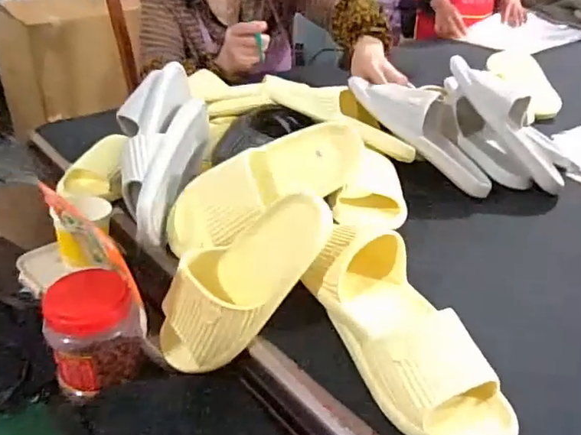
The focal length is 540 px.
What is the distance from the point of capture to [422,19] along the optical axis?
5.605 feet

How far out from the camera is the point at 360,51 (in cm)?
98.7

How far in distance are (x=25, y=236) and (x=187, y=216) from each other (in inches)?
16.02

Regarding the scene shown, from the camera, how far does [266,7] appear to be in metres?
1.258

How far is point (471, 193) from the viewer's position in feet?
2.616

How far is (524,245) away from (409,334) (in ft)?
1.343

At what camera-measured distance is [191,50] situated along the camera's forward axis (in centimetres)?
125.1

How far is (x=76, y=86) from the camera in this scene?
7.571ft

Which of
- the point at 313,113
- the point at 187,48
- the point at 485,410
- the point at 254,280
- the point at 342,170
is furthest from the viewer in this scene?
the point at 187,48

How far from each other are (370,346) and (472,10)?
142.4cm

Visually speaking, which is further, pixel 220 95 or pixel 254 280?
pixel 220 95

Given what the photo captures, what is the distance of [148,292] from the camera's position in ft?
2.430

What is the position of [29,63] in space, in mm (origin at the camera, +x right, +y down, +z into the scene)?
(-997, -590, 2121)

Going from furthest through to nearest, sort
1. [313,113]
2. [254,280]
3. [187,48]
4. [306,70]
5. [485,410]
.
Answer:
1. [306,70]
2. [187,48]
3. [313,113]
4. [254,280]
5. [485,410]

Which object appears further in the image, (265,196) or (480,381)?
(265,196)

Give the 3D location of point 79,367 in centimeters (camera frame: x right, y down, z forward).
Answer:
(-22.4, 16.0, 59.1)

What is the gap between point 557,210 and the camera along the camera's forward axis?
82.0 centimetres

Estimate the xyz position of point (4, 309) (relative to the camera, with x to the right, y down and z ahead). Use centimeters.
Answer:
(-35.4, 11.4, 69.4)

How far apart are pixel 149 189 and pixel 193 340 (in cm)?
18.7

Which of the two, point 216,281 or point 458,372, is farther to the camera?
point 216,281

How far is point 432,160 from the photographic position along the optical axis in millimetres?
801

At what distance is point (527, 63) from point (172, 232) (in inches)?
36.67

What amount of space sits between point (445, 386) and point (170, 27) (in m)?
1.040
